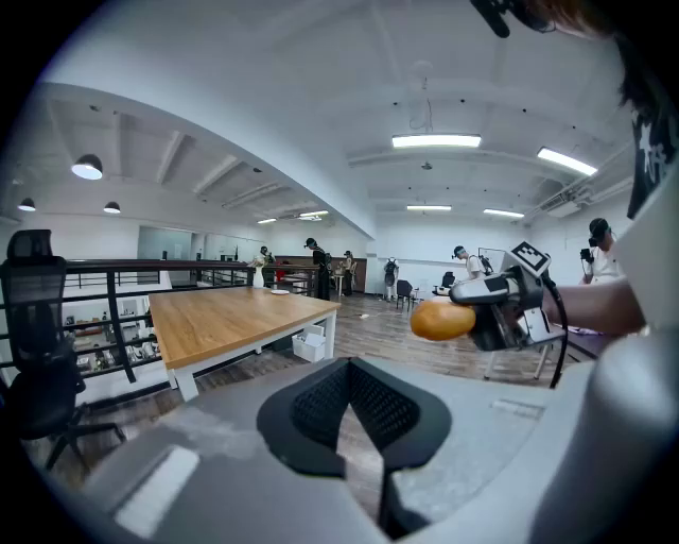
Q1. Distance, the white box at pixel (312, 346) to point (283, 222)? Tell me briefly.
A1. Roughly 704 centimetres in a straight line.

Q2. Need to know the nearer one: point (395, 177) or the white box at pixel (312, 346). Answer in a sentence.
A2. The closer one is the white box at pixel (312, 346).

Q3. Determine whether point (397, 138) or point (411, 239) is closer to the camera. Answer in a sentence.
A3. It's point (397, 138).

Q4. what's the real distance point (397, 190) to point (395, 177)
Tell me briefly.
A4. Best guess: 70 centimetres.

